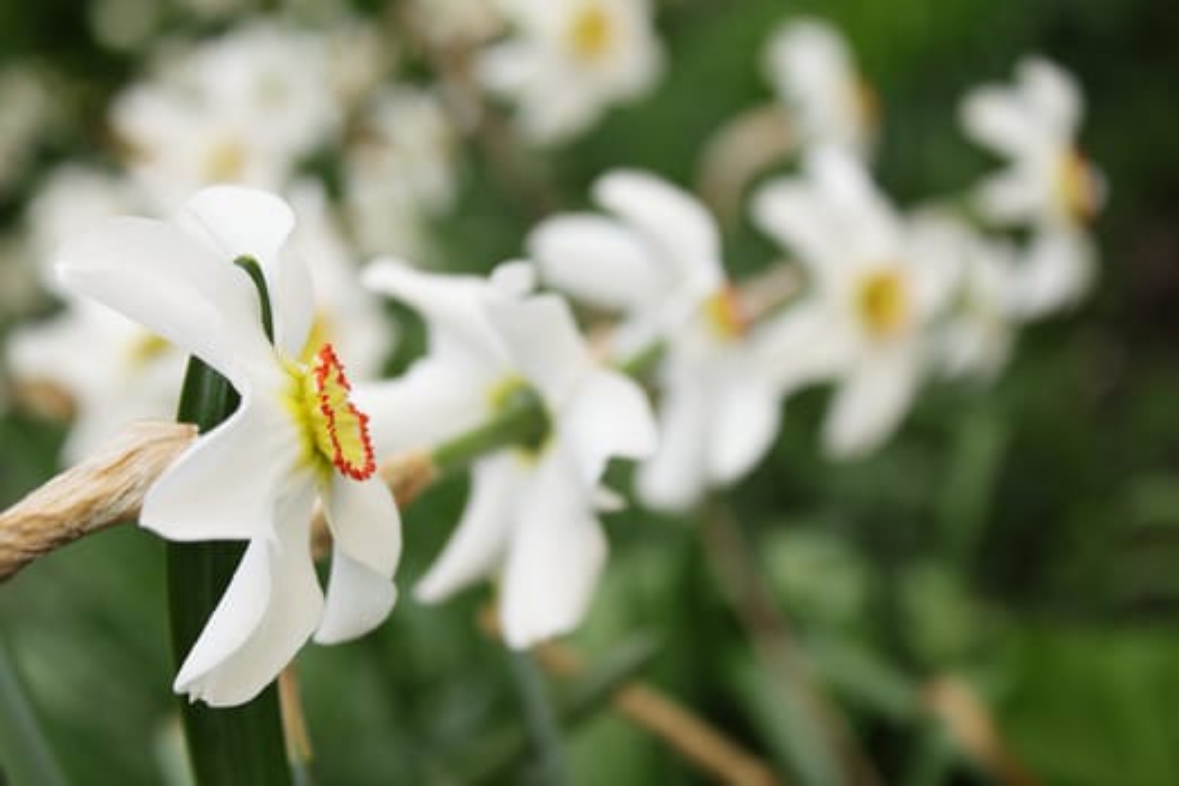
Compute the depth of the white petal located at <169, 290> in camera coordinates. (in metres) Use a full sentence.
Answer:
From where the picture was taken, the white petal located at <169, 290> is about 0.228 metres away.
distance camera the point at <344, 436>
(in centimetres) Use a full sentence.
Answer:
The estimated depth of the point at <344, 436> from the camera is 24.2 centimetres.
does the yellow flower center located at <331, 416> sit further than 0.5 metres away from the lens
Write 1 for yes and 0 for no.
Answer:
0
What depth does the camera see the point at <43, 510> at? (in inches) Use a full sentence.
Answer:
The point at <43, 510> is at a depth of 8.6 inches.
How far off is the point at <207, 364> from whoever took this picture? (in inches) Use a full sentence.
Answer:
Seen from the camera, the point at <207, 364> lies at a depth of 9.3 inches.
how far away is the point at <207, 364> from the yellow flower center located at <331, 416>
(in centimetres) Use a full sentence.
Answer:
As the crow flies, the yellow flower center located at <331, 416> to the point at <207, 364> is 1.4 centimetres.
